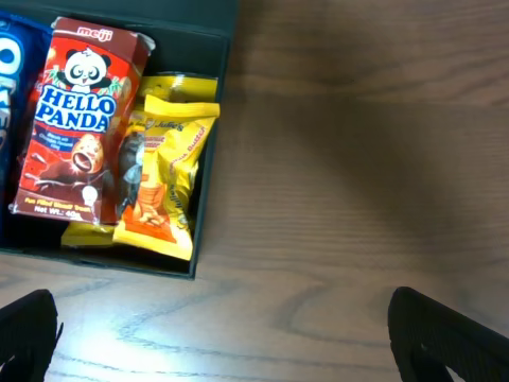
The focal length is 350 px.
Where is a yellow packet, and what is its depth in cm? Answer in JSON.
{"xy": [153, 227], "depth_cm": 24.5}
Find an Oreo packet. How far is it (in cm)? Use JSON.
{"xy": [12, 38], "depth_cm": 25.5}
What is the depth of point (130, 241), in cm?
24.9
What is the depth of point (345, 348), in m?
0.317
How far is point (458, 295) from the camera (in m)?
0.327
